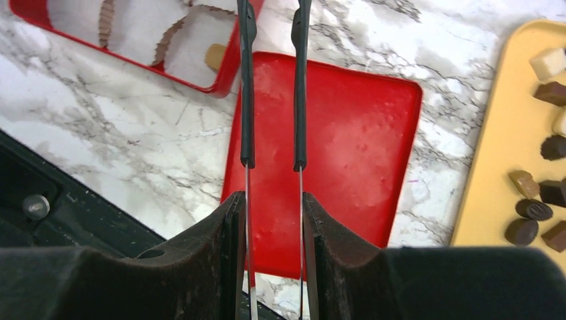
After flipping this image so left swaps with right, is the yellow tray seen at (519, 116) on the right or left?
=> left
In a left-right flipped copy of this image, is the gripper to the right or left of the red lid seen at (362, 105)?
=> right
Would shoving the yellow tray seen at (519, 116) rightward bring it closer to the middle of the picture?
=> no
